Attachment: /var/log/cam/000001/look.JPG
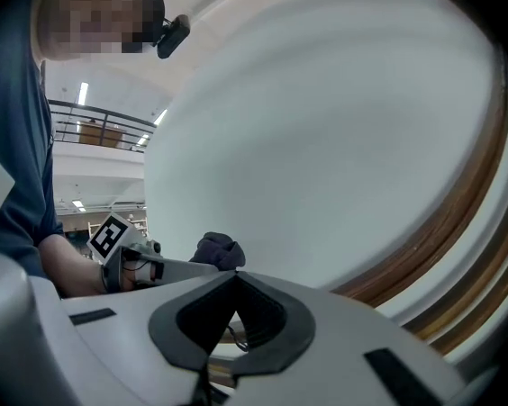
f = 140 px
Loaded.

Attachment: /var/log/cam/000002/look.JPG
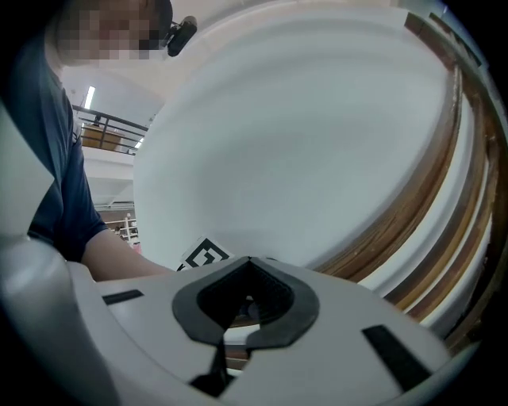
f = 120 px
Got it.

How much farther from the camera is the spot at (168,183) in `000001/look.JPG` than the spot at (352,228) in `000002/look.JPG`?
35.7 cm
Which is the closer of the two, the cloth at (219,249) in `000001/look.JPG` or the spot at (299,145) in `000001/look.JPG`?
the cloth at (219,249) in `000001/look.JPG`
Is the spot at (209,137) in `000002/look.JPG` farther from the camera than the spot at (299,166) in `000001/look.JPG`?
yes
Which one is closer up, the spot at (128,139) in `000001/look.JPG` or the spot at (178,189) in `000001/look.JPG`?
the spot at (178,189) in `000001/look.JPG`
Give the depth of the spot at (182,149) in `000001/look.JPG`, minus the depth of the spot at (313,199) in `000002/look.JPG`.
26.0 cm
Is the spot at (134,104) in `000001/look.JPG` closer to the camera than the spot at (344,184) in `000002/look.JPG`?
no
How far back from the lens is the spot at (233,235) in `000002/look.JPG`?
34.9 cm
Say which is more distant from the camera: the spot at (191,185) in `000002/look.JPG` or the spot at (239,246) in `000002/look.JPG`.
the spot at (191,185) in `000002/look.JPG`
